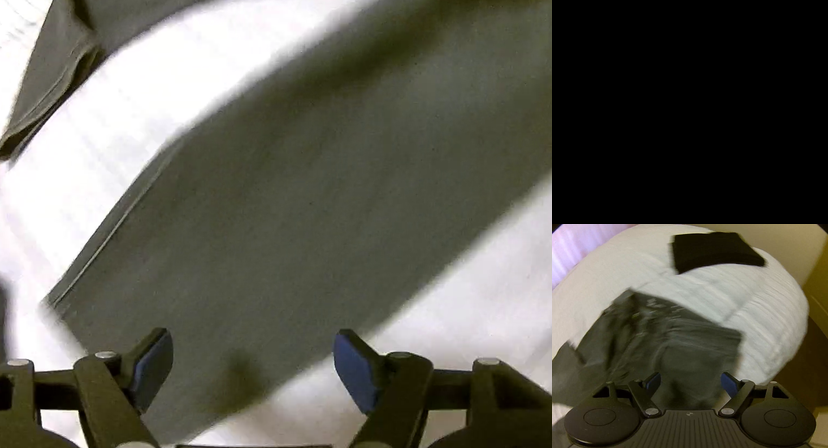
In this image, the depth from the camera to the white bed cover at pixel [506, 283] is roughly 19.2cm.
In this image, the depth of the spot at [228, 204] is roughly 26.1cm.
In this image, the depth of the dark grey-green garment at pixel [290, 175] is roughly 25.0cm.
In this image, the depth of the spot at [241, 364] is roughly 23.5cm.
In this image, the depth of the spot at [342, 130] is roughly 24.4cm.
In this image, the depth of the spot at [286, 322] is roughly 23.0cm.
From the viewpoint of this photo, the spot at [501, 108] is 20.8cm away.
